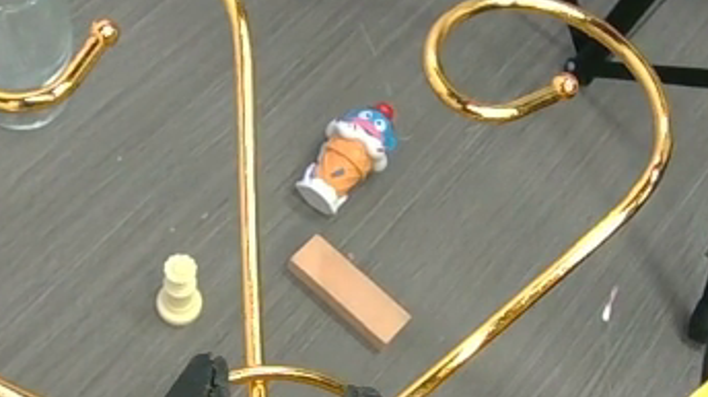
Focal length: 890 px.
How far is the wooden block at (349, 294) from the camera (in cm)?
52.0
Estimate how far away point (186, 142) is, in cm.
55.7
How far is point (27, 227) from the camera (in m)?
0.518
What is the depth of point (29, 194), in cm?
52.6
